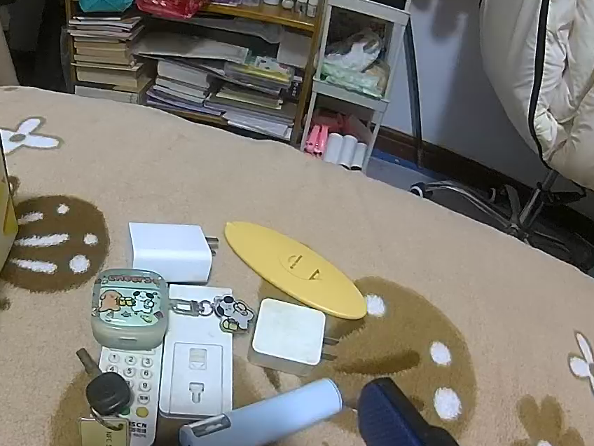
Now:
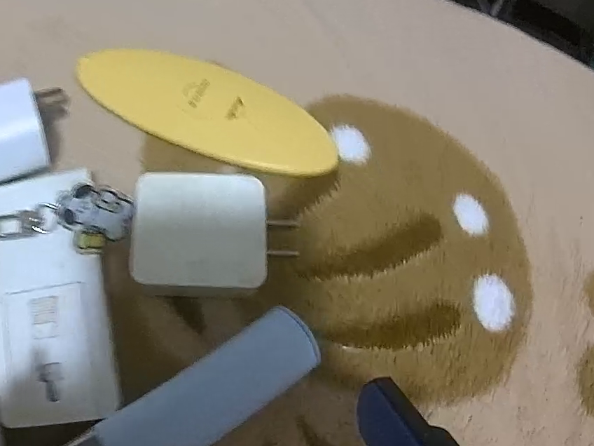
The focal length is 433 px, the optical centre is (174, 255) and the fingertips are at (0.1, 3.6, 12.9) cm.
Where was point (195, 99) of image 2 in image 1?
[293, 265]
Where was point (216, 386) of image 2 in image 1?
[290, 405]
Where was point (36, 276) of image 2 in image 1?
[195, 337]
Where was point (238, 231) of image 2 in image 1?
[309, 336]
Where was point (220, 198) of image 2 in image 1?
[302, 318]
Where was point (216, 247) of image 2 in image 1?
[297, 342]
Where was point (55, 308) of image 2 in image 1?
[204, 355]
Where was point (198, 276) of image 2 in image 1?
[285, 354]
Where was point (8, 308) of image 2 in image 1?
[176, 350]
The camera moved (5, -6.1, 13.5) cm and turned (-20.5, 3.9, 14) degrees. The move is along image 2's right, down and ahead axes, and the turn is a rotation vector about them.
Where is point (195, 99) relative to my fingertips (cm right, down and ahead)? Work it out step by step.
Same point in image 1: (293, 265)
Lens distortion: too large to triangulate
Estimated depth ~ 19.8 cm
Right of the camera ~ 1.0 cm
Down from the camera ~ -7.4 cm
From the fingertips = (right, down, depth) - fingertips = (1.0, -7.4, 19.8) - (0.1, 3.6, 12.9) = (0.9, -11.0, 6.9) cm
Is that point where the fingertips would close? no
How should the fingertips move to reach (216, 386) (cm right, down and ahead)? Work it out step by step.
Same point in image 1: (290, 405)
Lens distortion: significant, but it mostly cancels in the depth
Corrected for the turn = (290, 405) rotated by (20.5, -3.9, -14) degrees = (267, 218)
Parallax in y = 218 - 386 = -168 px
Pixels from centre = 218 - 255 = -37 px
Depth = (focal length * move down - pixels from centre * move ahead) / parallax = (433 * (-6.1) - (-37) * 13.5) / (-168) = (-2641.3 - (-499.5)) / (-168) = -2141.8 / (-168) = 12.7 cm
Right of the camera ~ 1.3 cm
Down from the camera ~ 4.0 cm
From the fingertips = (right, down, depth) - fingertips = (1.3, 4.0, 12.7) - (0.1, 3.6, 12.9) = (1.2, 0.4, -0.2) cm
Is that point where the fingertips would close? yes
